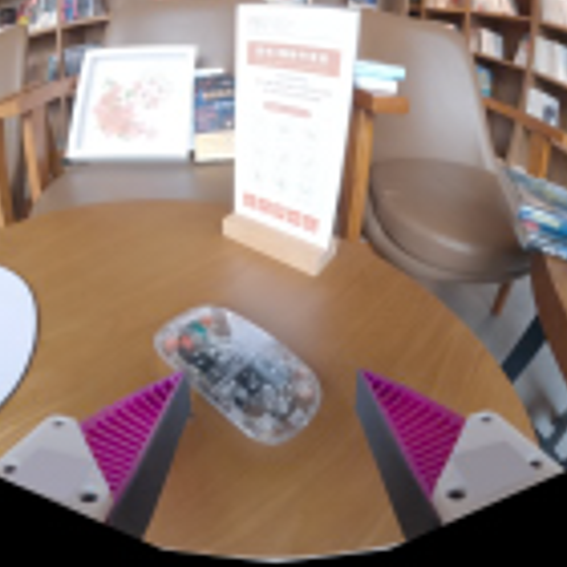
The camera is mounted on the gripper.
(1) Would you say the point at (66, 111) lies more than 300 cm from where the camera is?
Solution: nope
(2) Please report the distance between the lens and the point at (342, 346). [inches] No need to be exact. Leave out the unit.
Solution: 10
